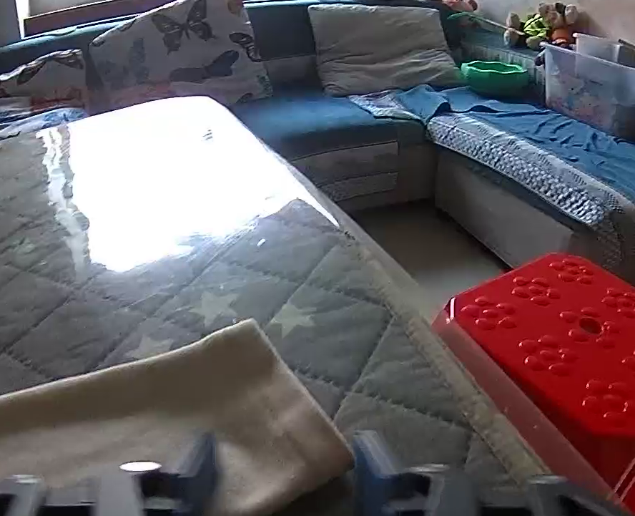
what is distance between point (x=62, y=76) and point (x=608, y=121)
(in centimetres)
183.9 cm
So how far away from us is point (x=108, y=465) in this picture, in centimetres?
13.9 cm
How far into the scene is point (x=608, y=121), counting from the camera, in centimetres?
148.4 cm
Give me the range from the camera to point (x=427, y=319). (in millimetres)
232 mm
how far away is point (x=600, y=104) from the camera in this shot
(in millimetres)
1497 mm
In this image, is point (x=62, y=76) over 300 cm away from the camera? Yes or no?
no
